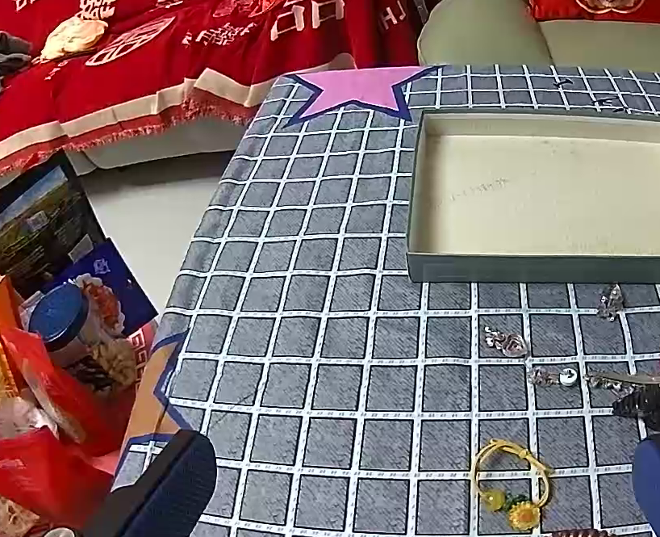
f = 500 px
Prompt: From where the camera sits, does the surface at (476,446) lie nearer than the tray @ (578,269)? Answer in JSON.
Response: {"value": true}

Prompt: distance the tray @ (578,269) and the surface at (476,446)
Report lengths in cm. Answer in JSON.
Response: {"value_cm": 16.3}

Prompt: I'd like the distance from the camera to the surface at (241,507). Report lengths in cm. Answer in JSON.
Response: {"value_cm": 31.4}

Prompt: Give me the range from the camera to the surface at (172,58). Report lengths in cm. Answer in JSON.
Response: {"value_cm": 115.2}

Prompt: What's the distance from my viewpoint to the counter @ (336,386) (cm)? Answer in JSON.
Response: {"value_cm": 36.1}

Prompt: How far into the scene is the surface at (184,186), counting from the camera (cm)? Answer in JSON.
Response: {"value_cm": 148.6}

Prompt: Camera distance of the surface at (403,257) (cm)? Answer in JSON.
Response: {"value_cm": 42.9}

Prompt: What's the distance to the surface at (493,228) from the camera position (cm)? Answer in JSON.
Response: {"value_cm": 42.4}

